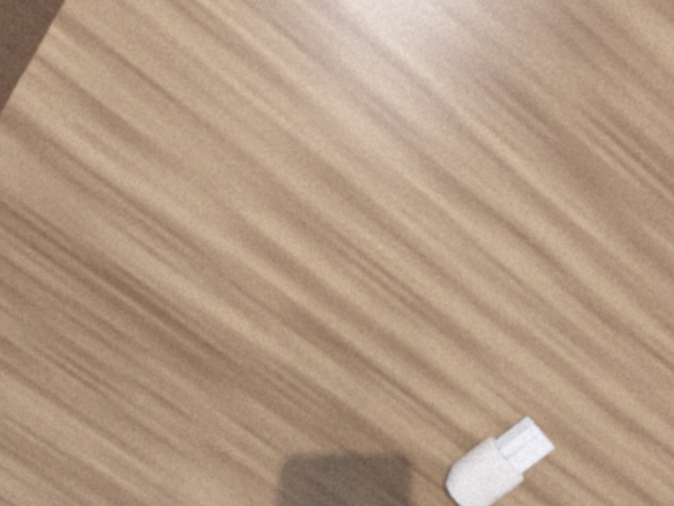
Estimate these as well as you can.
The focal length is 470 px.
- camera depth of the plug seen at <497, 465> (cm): 15
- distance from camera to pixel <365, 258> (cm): 16
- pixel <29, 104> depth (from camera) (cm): 16
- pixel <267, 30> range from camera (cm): 16
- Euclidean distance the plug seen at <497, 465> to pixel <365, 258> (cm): 8
